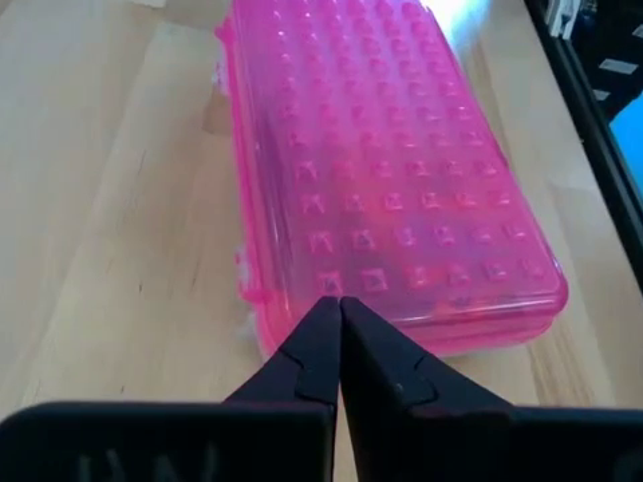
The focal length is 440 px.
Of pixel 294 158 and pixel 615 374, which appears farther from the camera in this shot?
pixel 615 374

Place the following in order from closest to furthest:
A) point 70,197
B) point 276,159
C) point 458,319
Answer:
point 458,319
point 276,159
point 70,197

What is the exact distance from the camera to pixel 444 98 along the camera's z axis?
22.6 cm

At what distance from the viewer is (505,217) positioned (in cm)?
19.1

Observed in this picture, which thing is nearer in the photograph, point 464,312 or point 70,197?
point 464,312

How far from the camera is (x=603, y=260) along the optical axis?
11.22 inches

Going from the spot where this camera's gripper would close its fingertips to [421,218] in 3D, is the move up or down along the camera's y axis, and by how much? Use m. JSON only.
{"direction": "up", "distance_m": 0.029}

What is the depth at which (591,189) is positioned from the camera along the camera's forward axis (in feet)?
1.049

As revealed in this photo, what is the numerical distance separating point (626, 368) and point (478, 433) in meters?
0.262

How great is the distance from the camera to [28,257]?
0.194m

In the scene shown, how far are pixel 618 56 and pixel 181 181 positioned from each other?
0.570m

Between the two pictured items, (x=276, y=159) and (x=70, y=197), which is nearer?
(x=276, y=159)

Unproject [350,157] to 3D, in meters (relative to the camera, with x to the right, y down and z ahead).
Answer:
(0.012, -0.037, 0.194)

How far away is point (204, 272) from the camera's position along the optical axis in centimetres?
21.2

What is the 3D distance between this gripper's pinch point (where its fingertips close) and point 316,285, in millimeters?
51

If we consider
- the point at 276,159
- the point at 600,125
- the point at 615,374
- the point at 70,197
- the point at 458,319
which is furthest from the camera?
the point at 600,125

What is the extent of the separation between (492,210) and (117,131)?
0.204m

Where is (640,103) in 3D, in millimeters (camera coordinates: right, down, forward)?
(1514, -652, 2131)

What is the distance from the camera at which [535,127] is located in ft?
1.123

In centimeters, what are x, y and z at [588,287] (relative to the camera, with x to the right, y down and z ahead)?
(16.2, 2.8, 27.0)

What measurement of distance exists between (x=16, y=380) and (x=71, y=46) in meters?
0.212

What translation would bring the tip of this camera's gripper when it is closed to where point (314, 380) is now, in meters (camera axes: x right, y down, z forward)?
(-0.005, 0.001, -0.045)

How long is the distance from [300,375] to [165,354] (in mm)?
141

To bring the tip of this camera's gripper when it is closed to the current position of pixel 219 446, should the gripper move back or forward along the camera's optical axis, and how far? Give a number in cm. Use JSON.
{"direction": "back", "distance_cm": 7.5}

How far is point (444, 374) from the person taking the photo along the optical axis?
68 mm

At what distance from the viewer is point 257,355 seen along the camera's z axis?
0.647ft

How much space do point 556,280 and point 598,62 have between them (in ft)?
1.665
